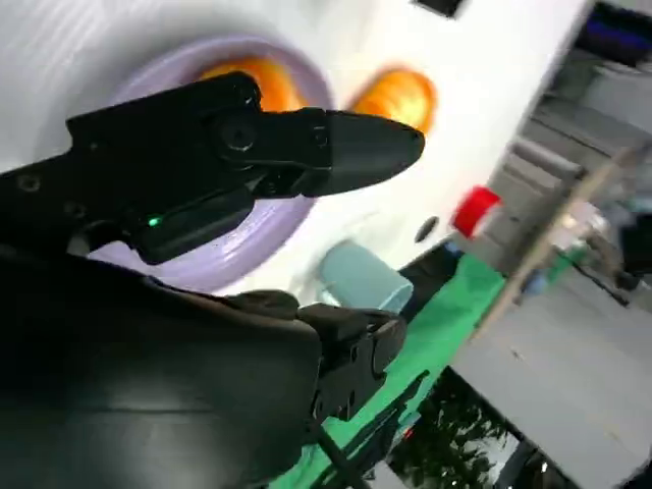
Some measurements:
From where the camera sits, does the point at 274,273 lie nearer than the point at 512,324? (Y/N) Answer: Y
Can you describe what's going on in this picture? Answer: A black robotic gripper reaches over a white table with a round purple dish, bread-like items, a light blue-green cup and a red object. The view is tilted, with a green surface and a cluttered, blurry room in the background.
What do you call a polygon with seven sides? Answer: A heptagon
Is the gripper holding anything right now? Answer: No, it doesn't appear to be holding anything.
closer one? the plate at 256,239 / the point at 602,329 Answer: the plate at 256,239
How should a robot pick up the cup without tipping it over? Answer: Grip it gently but firmly around its sides or by its handle, and lift it slowly.
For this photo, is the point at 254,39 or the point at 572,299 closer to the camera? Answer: the point at 254,39
